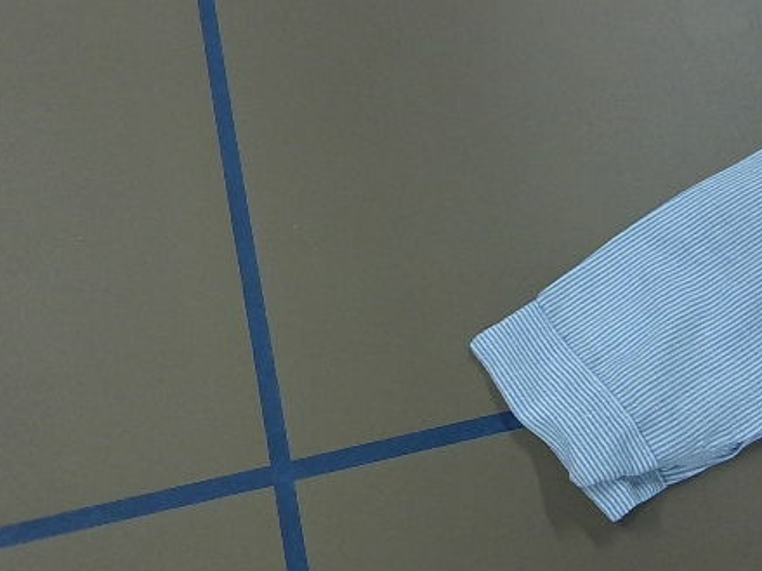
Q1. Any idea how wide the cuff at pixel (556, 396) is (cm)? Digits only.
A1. 4

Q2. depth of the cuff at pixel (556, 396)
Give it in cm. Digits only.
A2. 40

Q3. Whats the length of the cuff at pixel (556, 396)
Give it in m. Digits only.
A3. 0.11

